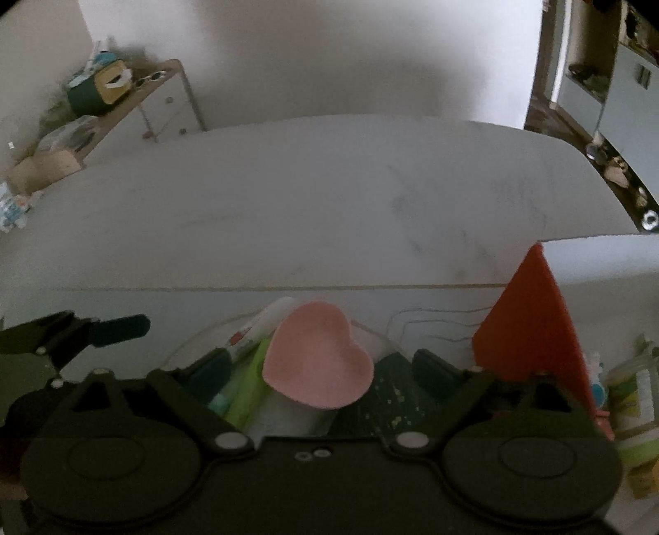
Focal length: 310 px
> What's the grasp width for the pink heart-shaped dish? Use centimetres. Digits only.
6.7
